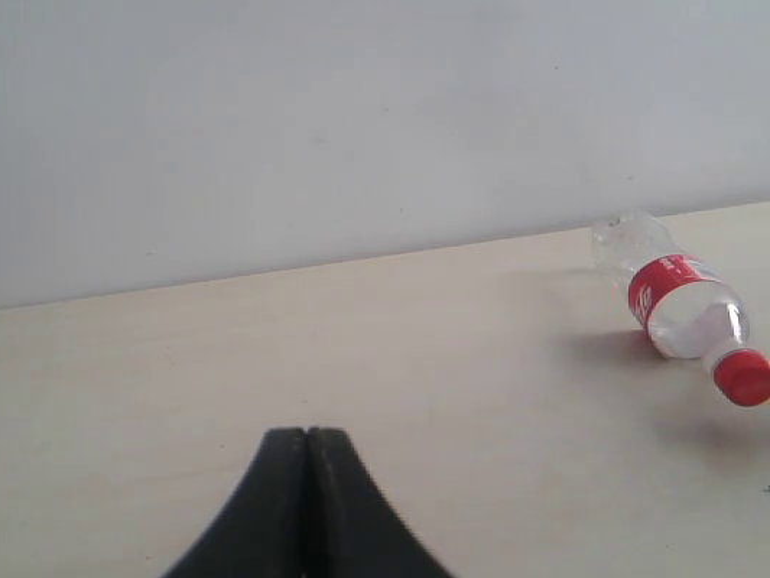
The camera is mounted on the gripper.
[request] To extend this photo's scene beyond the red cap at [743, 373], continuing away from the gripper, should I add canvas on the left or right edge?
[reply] right
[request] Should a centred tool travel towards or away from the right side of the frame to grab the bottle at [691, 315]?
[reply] towards
